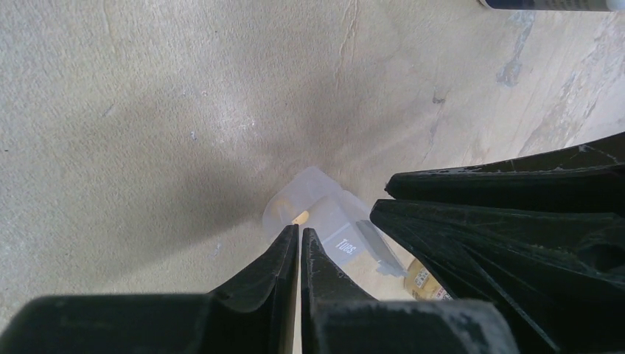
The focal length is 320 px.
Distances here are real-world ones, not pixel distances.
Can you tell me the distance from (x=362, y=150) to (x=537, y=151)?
0.243 metres

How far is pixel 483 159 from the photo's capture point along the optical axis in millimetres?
264

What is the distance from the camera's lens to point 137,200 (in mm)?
123

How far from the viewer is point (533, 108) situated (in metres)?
0.276

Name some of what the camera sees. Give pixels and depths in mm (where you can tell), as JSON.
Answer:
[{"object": "dark white-capped bottle", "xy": [545, 4]}, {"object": "small pale-orange pill", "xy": [300, 217], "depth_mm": 161}, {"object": "container", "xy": [324, 214], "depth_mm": 160}]

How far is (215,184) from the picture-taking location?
0.455 ft

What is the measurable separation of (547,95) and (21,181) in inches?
14.12

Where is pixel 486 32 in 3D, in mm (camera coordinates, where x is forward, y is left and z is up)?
(197, -106, 91)

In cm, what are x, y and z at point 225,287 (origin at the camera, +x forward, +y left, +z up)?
(8.0, 2.3, -2.7)

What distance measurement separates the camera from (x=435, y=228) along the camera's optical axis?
0.401ft

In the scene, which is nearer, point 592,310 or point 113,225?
point 592,310

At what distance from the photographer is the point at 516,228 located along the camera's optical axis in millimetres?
101

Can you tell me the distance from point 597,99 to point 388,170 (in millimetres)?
321

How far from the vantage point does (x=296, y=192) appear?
16.2 centimetres

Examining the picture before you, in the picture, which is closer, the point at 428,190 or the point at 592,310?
the point at 592,310

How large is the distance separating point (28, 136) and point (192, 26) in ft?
0.203

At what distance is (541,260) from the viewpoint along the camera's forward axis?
0.319ft

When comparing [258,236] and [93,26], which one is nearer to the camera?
[93,26]
